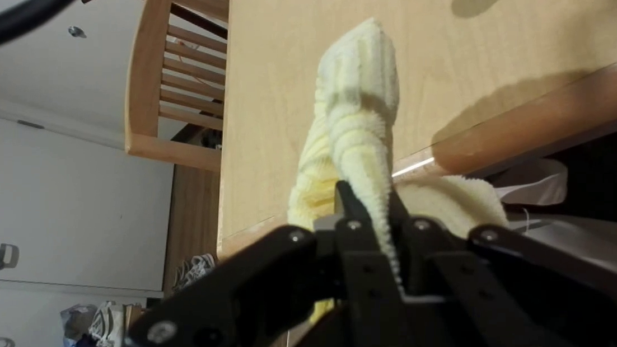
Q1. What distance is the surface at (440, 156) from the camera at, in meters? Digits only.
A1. 0.344

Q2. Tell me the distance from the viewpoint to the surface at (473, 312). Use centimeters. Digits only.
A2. 8.5

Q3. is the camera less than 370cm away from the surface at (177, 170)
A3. yes

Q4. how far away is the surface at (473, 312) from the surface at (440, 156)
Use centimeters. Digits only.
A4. 27.3

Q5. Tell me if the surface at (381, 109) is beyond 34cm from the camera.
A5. no

